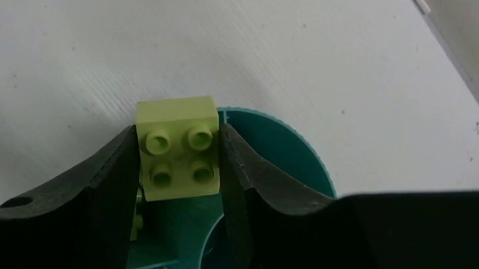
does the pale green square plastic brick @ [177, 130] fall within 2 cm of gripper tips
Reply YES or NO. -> YES
